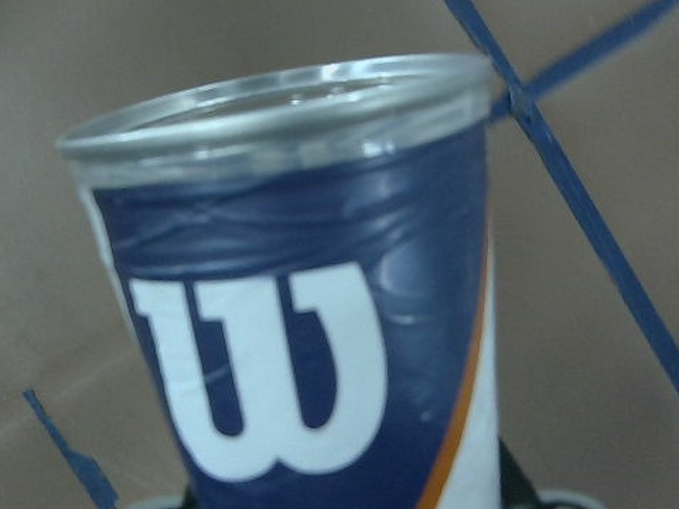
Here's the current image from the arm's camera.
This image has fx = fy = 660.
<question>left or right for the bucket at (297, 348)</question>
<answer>Left</answer>
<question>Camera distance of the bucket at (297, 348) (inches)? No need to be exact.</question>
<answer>4 inches</answer>
